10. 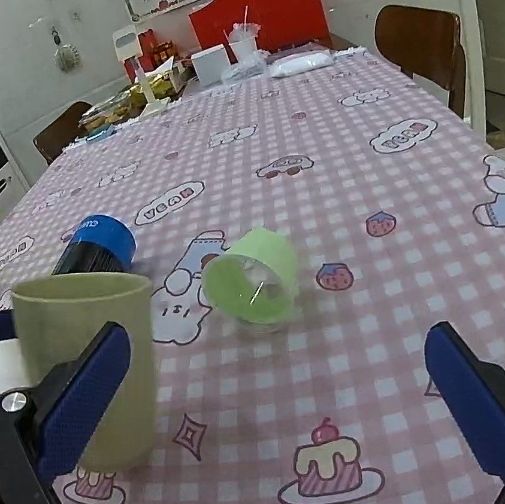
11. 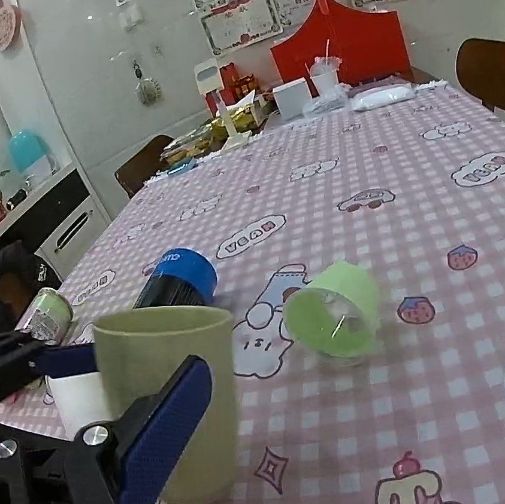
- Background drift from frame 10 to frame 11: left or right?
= right
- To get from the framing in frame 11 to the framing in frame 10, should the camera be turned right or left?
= right
